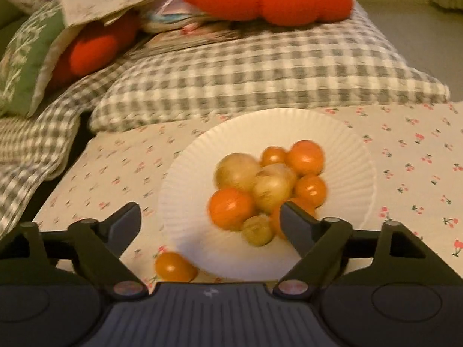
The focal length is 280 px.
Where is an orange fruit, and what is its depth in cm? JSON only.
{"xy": [230, 205], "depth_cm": 23.2}
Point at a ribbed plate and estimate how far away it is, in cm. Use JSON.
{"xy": [221, 253], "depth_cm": 21.8}
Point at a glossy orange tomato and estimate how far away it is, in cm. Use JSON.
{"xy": [171, 266], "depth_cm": 22.9}
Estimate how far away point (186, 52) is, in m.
0.491
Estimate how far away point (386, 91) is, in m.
0.325
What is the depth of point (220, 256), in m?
0.214
